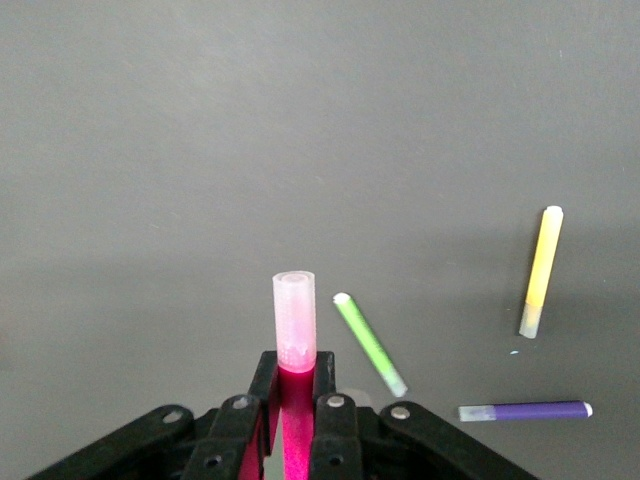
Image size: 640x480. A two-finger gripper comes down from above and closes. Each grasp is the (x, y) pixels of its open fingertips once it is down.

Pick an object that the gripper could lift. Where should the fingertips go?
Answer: [[358, 351], [387, 337]]

